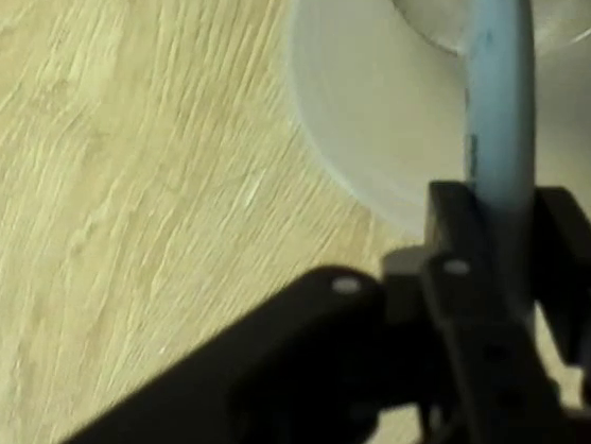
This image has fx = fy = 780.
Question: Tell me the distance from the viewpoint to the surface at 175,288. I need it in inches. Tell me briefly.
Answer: 13.2 inches, roughly.

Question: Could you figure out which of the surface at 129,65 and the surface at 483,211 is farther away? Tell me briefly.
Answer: The surface at 129,65 is more distant.

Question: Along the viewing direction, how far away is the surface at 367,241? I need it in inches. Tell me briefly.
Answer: It's roughly 11.9 inches from the lens.

